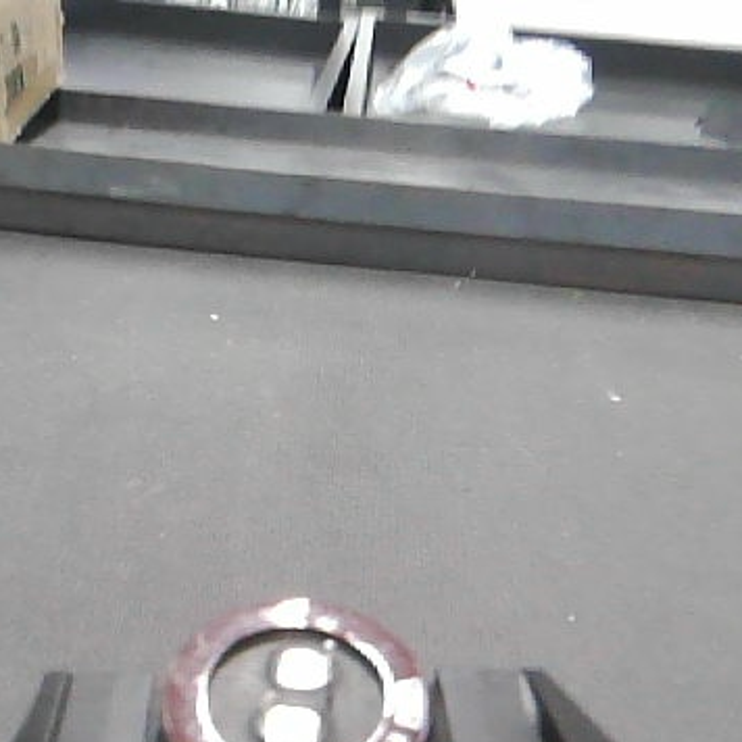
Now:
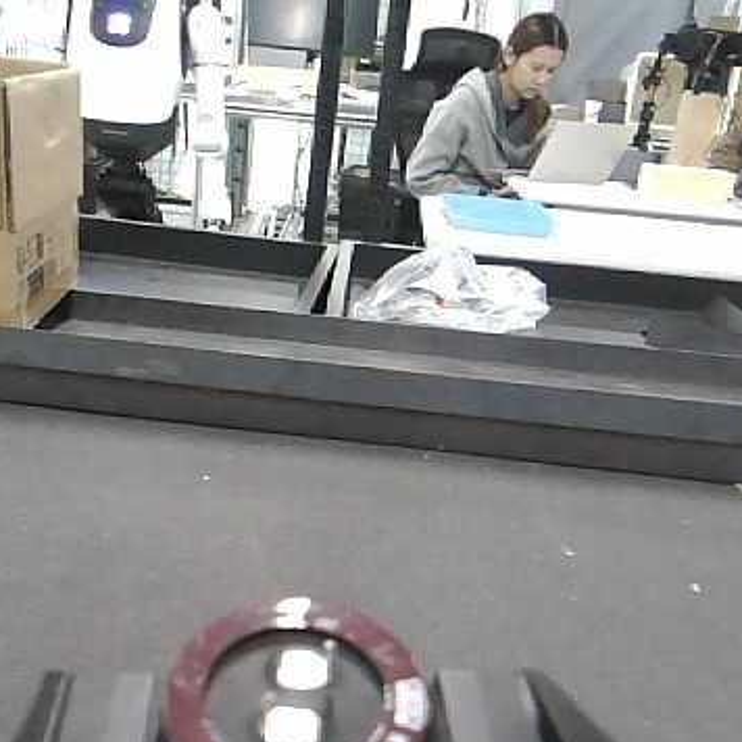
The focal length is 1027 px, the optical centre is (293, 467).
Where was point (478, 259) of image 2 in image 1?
[515, 33]
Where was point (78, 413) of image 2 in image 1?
[70, 240]
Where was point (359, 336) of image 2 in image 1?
[383, 138]
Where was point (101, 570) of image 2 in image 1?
[99, 430]
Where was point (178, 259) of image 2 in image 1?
[177, 39]
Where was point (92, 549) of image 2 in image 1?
[89, 405]
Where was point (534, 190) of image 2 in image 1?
out of view
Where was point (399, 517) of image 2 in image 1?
[426, 360]
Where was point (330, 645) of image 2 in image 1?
moved
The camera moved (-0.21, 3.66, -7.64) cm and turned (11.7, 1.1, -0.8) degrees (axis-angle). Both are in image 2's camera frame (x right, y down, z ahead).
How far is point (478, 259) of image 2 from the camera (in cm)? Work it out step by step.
Same point in image 1: (515, 33)
Lens distortion: small
Corrected for the turn = (515, 33) rotated by (-11.7, -1.1, 0.8) degrees = (486, 267)
Parallax in x = 486 − 478 = 8 px, too small to triangulate
Depth ≈ 190.7 cm
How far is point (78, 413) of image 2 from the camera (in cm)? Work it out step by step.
Same point in image 1: (70, 240)
Lens distortion: small
Corrected for the turn = (70, 240) rotated by (-11.7, -1.1, 0.8) degrees = (56, 450)
Parallax in y = 450 − 413 = 37 px
Pixels from centre = 450 − 467 = -17 px
Depth = (focal length × move down − pixels from centre × move ahead) / parallax = (1027 × 3.66 − (-17) × (-7.64)) / 37 = (3758.82 − 129.88) / 37 = 3628.94 / 37 = 98.1 cm
